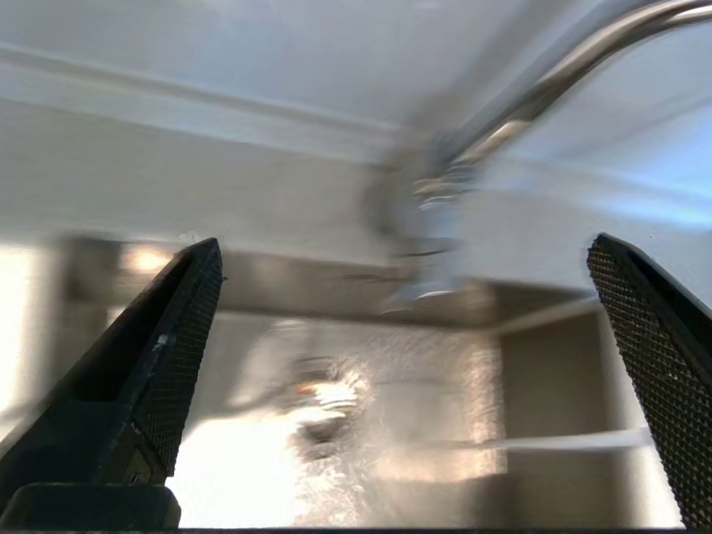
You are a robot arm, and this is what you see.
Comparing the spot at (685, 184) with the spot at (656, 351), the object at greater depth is the spot at (685, 184).
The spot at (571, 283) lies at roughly 47.1 cm from the camera.
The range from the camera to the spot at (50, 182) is 30.9 cm.
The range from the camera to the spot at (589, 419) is 50.3 cm.
